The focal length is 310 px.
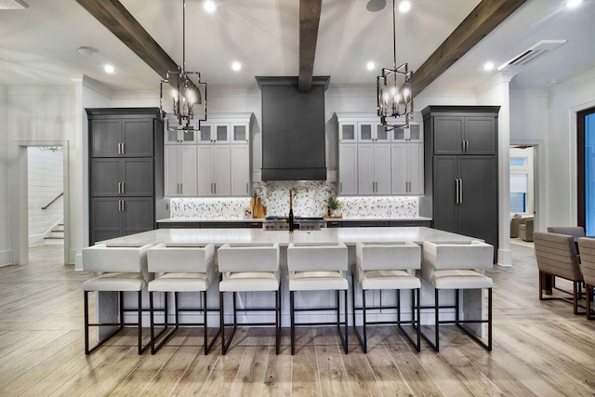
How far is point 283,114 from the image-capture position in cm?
504

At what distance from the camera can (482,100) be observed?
18.2 ft

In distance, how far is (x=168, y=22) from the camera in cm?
346

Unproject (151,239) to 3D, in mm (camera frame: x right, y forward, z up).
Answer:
(-1338, 2812, -374)

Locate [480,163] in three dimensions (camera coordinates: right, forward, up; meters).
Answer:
(3.07, 5.17, 0.59)

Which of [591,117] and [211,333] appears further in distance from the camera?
[591,117]

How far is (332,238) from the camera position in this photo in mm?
2715

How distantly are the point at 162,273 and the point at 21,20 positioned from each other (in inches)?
131

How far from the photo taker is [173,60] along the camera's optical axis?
4430 millimetres

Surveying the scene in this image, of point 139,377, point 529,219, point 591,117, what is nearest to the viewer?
point 139,377

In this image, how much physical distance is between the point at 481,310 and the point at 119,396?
2.86m

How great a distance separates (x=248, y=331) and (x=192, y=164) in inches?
132

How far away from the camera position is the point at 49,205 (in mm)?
8461

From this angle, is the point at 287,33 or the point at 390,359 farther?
the point at 287,33

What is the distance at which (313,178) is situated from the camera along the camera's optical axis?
506cm

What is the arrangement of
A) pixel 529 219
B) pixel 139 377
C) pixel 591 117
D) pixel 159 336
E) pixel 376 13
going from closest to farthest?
pixel 139 377 < pixel 159 336 < pixel 376 13 < pixel 591 117 < pixel 529 219

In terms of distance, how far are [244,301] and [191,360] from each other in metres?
0.68

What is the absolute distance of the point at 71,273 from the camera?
196 inches

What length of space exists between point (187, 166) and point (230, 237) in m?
2.94

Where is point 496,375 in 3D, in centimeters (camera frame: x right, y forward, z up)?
(137, 212, -122)

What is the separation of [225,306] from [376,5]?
3.34 m

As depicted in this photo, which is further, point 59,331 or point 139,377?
point 59,331

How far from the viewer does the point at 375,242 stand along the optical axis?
2.55 metres
